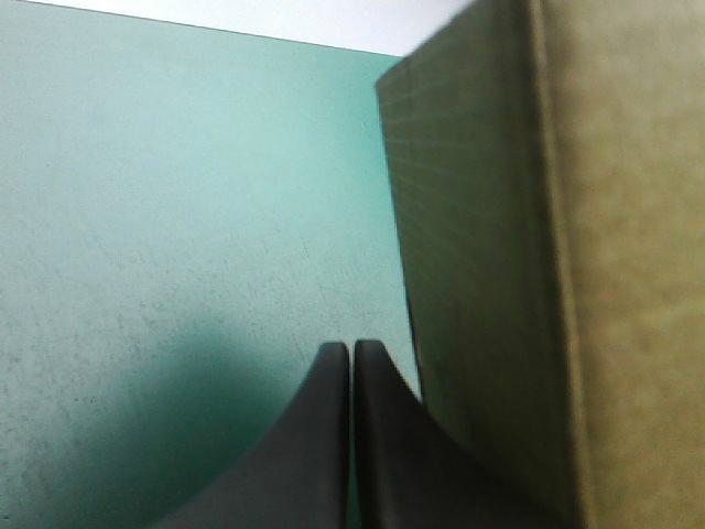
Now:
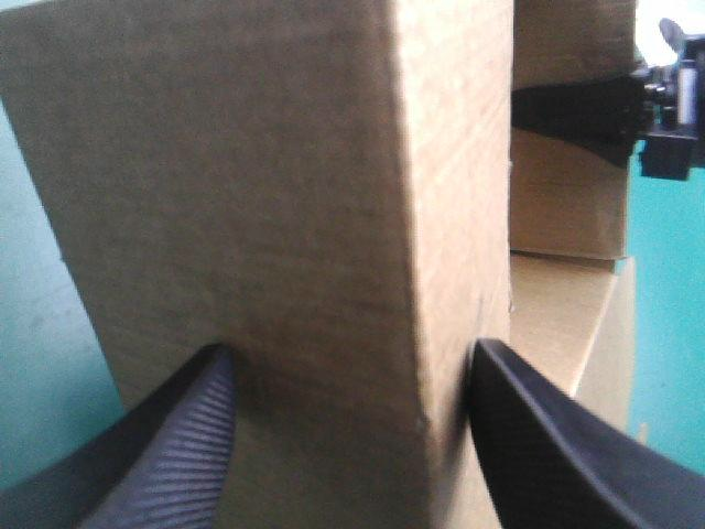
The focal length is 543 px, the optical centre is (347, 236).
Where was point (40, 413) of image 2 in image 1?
out of view
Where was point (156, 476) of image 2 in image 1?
on the gripper
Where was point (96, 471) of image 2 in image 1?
on the gripper
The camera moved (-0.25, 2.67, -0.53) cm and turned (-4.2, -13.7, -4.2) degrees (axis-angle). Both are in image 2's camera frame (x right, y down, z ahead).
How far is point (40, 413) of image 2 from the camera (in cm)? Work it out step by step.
In image 1: out of view, so can't triangulate
Depth ≈ 31.7 cm
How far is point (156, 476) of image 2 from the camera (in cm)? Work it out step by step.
In image 1: it moves with the camera, so can't triangulate
Depth ≈ 7.6 cm
